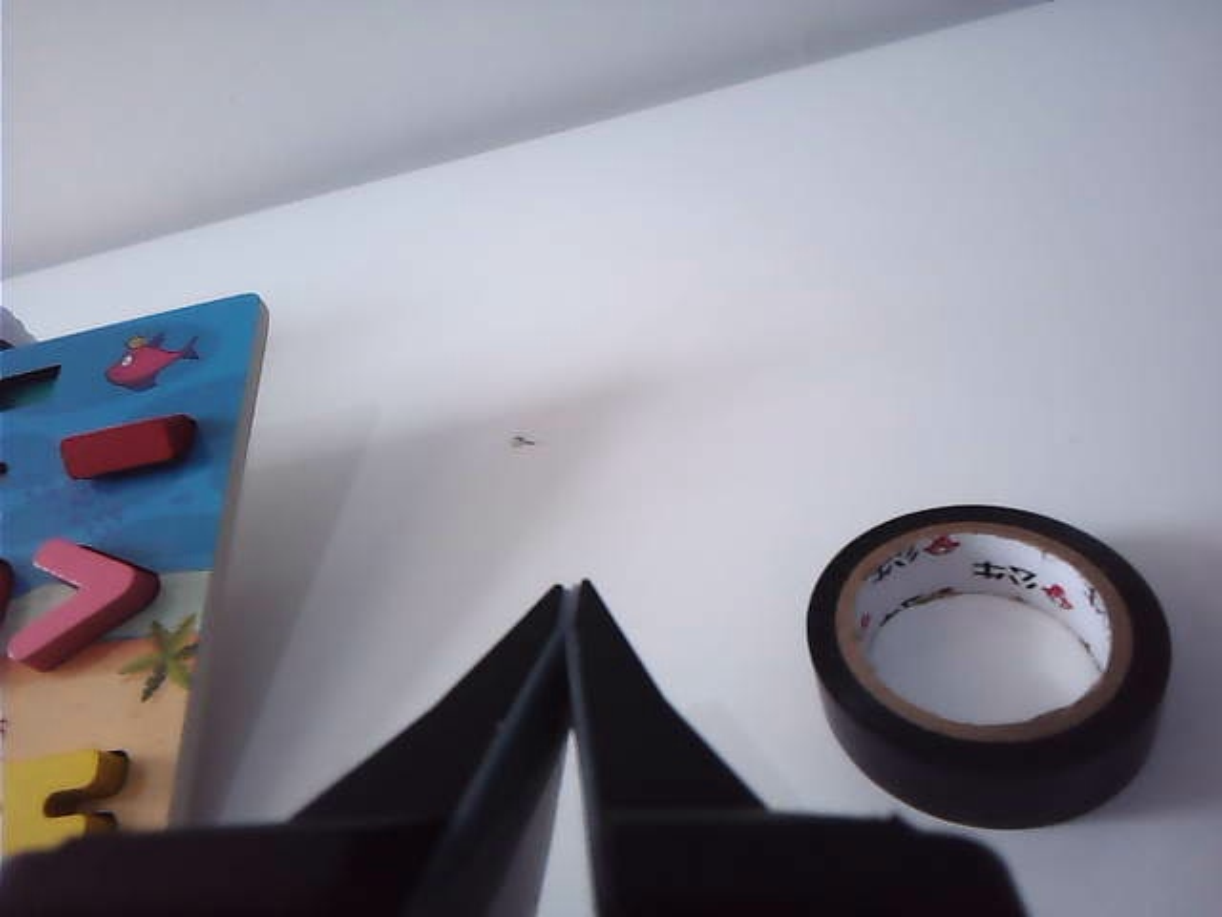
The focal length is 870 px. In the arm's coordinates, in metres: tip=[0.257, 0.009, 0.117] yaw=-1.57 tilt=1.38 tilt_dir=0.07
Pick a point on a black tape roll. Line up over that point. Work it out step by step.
Black tape roll: at (991, 660)
Spot straight below the gripper: (649, 814)
Gap right in the picture ≈ 0.071 m
Gap up in the picture ≈ 0.022 m
Picture right, in the arm's axes = (cos(yaw), sin(yaw)) = (cos(-1.57), sin(-1.57)) = (0.001, -1.000)
Picture up, in the arm's axes = (-sin(yaw), cos(yaw)) = (1.000, 0.001)
Move = gap right × picture right + gap up × picture up = 0.071 × (0.001, -1.000) + 0.022 × (1.000, 0.001) = (0.022, -0.071) m
Target = tip + move = (0.257, 0.009) + (0.022, -0.071) = (0.279, -0.062) m
Length of the move = √(0.022² + (-0.071)²) = 0.074 m
Lined up to begin with (within 0.02 m)? 0.074 ≥ 0.02, so no
